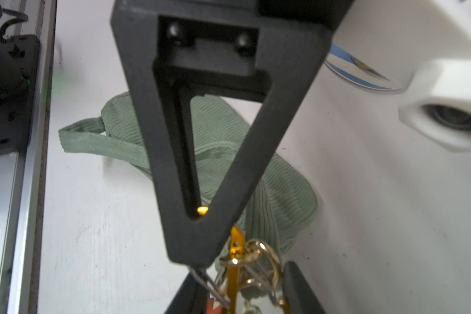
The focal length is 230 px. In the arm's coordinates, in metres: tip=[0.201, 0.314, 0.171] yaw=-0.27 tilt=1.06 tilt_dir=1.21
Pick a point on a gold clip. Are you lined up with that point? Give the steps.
Gold clip: pixel (231, 291)
Where the gripper would land if lowered vertically: (220, 293)
Gap right in the picture ~ -0.007 m, after correcting for the viewing angle (in raw pixels, the point is right of the landing spot)
Gap up in the picture ~ -0.006 m
Picture right, in the arm's axes = (cos(yaw), sin(yaw)) = (cos(-0.27), sin(-0.27)) = (0.964, -0.267)
Picture up, in the arm's axes = (-sin(yaw), cos(yaw)) = (0.267, 0.964)
Move = gap right * picture right + gap up * picture up = -0.007 * (0.964, -0.267) + (-0.006) * (0.267, 0.964) = (-0.008, -0.004) m
New position = tip + move = (0.201, 0.314) + (-0.008, -0.004) = (0.193, 0.310) m
Length of the move = sqrt((-0.008)**2 + (-0.004)**2) = 0.009 m
Lined up (within 0.02 m)? 0.009 < 0.02, so yes
